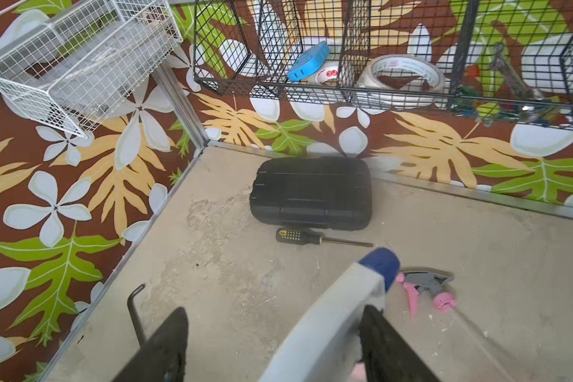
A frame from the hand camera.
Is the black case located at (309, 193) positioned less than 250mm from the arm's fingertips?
Nope
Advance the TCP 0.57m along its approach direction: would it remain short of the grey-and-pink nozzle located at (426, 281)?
Nope
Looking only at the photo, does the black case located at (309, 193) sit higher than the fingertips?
Yep.
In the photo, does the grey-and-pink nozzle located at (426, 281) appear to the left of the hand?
Nope
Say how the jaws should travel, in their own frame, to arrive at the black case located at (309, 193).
Move 2.9in right, 7.1in down and 15.4in forward.
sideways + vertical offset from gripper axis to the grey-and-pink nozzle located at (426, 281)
Go 10.0in right and 10.0in down.
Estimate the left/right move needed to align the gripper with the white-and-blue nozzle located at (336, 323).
0.7in right, roughly.
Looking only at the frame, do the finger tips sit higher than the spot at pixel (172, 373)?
Yep.
